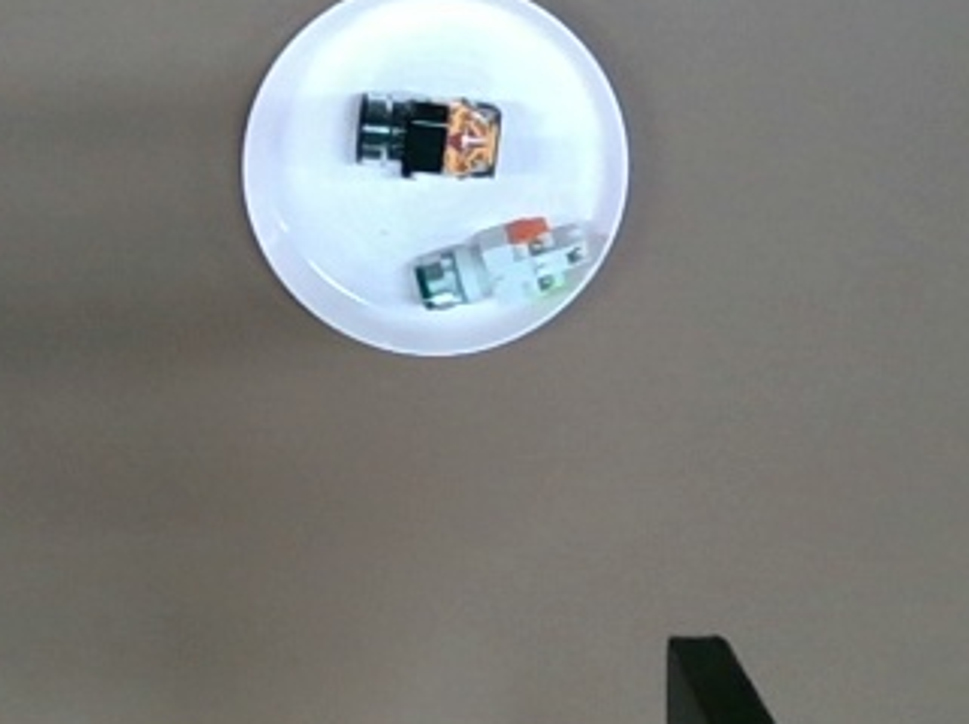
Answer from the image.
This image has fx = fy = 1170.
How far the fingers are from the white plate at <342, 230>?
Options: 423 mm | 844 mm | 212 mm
423 mm
